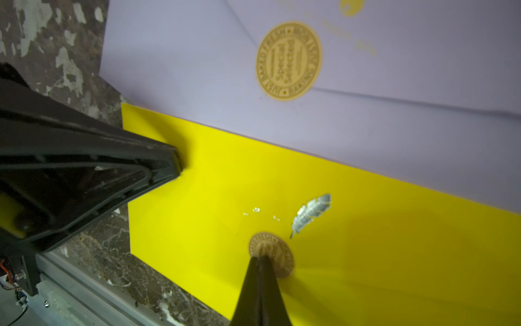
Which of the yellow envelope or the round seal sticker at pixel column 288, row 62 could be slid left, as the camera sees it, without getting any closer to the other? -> The round seal sticker.
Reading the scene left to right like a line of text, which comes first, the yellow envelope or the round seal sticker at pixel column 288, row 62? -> The round seal sticker.
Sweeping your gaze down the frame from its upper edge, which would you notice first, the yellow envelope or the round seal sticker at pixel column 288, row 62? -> The round seal sticker.
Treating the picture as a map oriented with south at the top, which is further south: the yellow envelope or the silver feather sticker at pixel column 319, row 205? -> The silver feather sticker.
